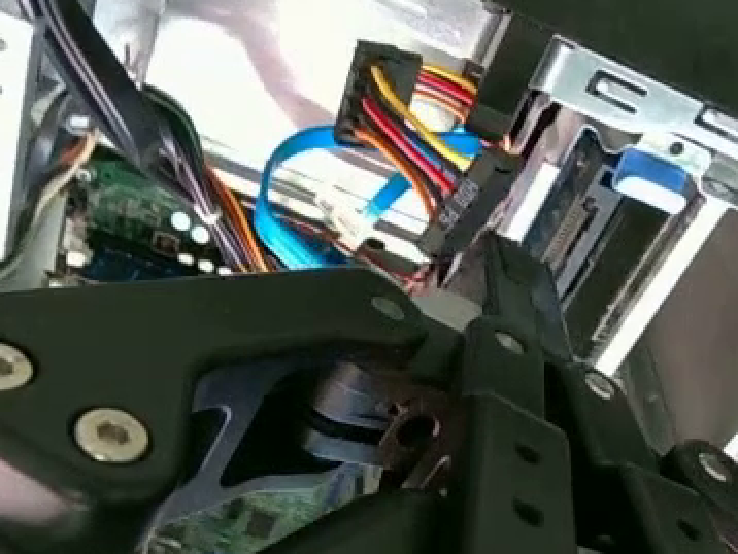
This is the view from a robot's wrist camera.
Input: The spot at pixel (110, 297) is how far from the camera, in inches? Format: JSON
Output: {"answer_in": 4}
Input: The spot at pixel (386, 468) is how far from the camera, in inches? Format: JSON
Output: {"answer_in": 5}
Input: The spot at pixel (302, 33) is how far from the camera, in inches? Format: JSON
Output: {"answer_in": 13}
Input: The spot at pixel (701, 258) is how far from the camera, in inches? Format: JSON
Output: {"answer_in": 12}
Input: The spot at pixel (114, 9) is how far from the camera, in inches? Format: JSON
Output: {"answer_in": 11}
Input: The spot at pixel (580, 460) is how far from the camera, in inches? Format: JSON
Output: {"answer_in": 4}
